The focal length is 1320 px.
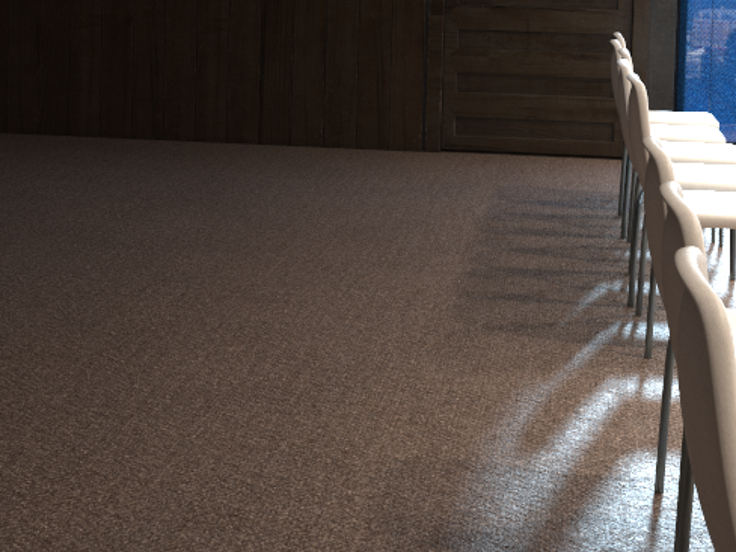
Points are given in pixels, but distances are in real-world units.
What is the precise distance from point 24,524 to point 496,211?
12.7 feet

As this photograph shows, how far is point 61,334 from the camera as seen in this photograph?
459 centimetres

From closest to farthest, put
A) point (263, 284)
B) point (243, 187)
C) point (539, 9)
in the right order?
point (263, 284), point (243, 187), point (539, 9)

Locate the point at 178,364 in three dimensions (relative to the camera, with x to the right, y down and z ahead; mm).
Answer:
(-582, 259, 4297)

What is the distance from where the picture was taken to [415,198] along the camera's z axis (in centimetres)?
700

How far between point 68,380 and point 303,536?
4.18 ft

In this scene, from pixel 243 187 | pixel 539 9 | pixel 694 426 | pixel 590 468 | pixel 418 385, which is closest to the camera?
pixel 694 426

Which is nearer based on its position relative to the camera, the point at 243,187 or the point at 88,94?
the point at 243,187

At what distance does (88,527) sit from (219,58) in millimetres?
5777

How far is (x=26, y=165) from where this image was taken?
778 cm

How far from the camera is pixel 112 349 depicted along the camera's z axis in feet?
14.6

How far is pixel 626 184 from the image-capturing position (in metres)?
6.09

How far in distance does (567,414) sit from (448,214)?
2790 mm

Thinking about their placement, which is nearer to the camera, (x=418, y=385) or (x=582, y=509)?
(x=582, y=509)

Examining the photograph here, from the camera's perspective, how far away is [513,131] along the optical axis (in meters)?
8.46

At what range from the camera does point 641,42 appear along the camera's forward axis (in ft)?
26.7

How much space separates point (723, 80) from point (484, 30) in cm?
157

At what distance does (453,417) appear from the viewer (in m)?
3.86

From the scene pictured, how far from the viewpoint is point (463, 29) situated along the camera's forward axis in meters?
8.35

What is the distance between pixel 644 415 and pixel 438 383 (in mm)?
632

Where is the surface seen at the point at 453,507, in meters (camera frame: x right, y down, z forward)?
(0.20, 0.53, 3.28)

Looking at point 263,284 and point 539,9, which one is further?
point 539,9

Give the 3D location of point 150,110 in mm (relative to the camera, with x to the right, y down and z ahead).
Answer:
(-1432, -1079, 8764)
